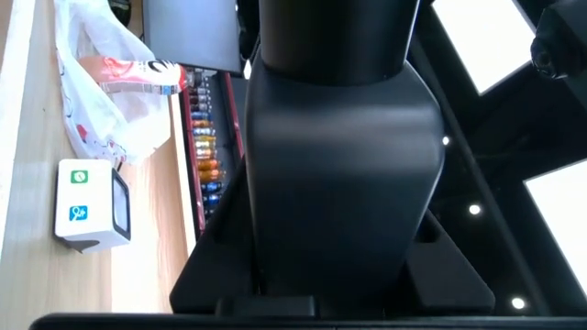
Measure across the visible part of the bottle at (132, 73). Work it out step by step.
True span ≈ 5.6 cm
Opposite edges: (131, 91), (133, 61)
Span in the image = √((133 - 131)² + (91 - 61)²) = 30 px
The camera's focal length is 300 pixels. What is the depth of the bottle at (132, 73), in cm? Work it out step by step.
Depth = focal length · true span / span in the image = 300 · 5.6 / 30 = 56.0 cm
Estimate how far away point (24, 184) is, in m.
0.289
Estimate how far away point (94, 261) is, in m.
0.528
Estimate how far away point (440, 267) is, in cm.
7.5
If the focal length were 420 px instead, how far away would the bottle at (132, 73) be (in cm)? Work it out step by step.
Depth = focal length · true span / span in the image = 420 · 5.6 / 30 = 78.4 cm
